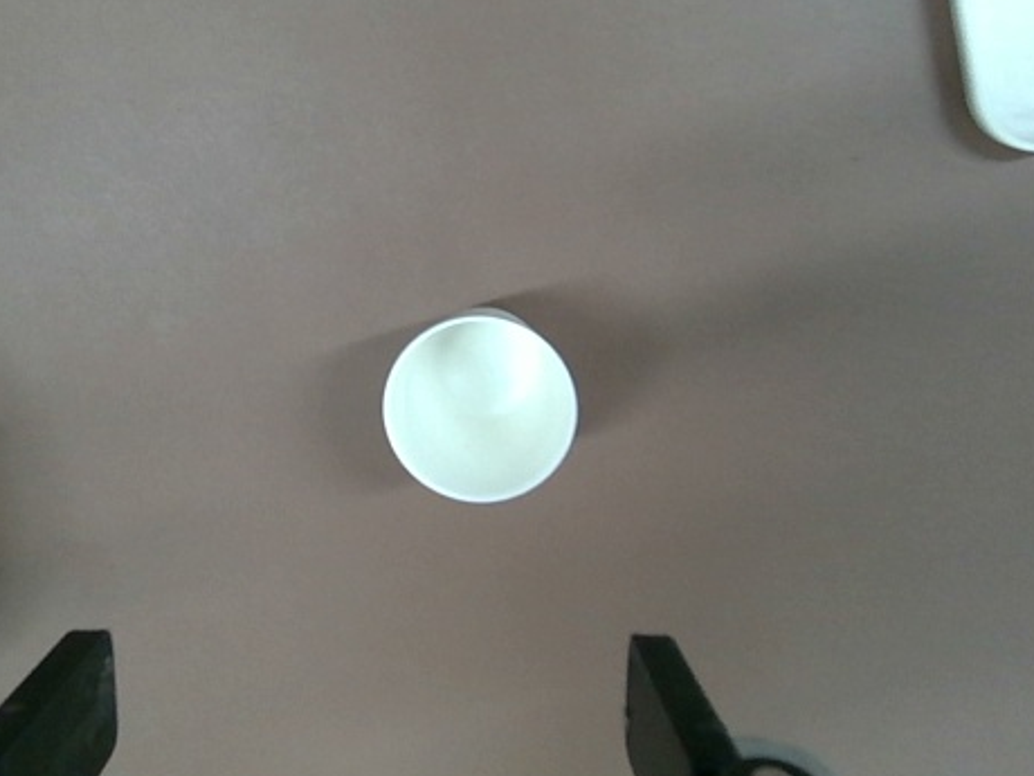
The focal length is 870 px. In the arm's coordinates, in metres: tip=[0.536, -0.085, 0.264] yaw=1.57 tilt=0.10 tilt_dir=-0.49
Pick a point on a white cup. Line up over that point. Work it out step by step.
White cup: at (446, 408)
Where the gripper would land: (428, 394)
Gap right in the picture: about 0.008 m
Gap up in the picture: about -0.009 m
Picture right, in the arm's axes = (cos(yaw), sin(yaw)) = (cos(1.57), sin(1.57)) = (0.001, 1.000)
Picture up, in the arm's axes = (-sin(yaw), cos(yaw)) = (-1.000, 0.001)
Move = gap right * picture right + gap up * picture up = 0.008 * (0.001, 1.000) + (-0.009) * (-1.000, 0.001) = (0.009, 0.008) m
Target = tip + move = (0.536, -0.085) + (0.009, 0.008) = (0.545, -0.077) m
Length of the move = sqrt(0.009^2 + 0.008^2) = 0.012 m
Lined up already (within 0.02 m)? 0.012 < 0.02, so yes
